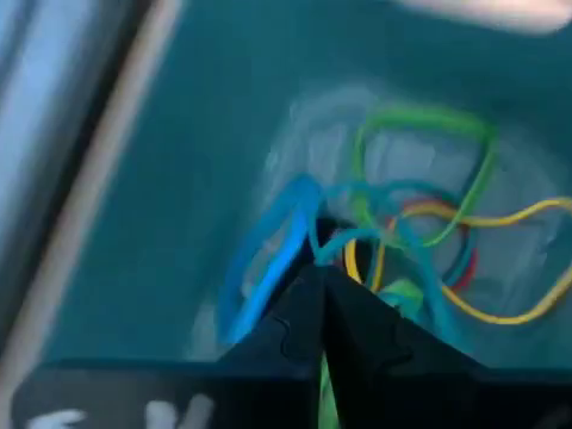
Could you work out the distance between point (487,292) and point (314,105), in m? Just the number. 0.104
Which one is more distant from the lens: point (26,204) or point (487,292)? point (26,204)
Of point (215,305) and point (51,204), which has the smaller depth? point (215,305)
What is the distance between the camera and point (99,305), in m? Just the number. 0.118
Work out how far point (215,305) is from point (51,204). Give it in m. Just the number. 0.110
